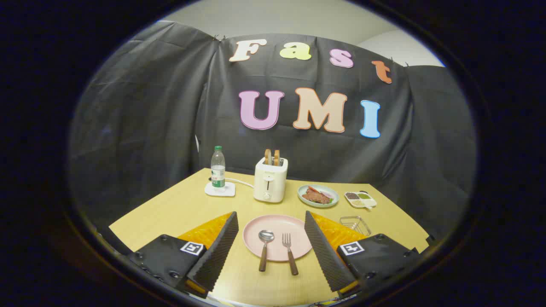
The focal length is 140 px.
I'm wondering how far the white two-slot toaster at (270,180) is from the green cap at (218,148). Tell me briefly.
Around 10.0 inches.
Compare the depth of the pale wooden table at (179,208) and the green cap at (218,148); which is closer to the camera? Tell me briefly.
I'd say the pale wooden table.
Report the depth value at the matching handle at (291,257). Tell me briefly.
9.8 inches from the camera.
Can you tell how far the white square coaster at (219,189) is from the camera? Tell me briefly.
That's 21.8 inches.
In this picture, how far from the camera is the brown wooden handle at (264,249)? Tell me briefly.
Its depth is about 10.9 inches.
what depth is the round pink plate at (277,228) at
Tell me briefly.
About 15.1 inches.
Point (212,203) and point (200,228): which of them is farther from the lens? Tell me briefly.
Point (212,203), it's more distant.
